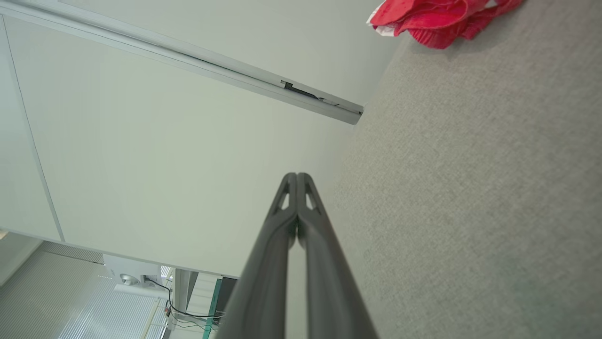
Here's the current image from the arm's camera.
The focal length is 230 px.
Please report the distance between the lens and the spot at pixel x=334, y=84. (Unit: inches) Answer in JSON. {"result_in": 26}
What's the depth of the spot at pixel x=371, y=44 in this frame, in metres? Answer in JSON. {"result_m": 0.59}
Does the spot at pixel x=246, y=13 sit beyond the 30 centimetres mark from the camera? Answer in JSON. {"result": true}
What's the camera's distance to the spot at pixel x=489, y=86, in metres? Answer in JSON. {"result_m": 0.17}
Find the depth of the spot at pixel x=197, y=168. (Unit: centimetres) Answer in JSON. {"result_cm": 82}
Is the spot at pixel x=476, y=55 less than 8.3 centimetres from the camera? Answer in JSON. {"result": false}
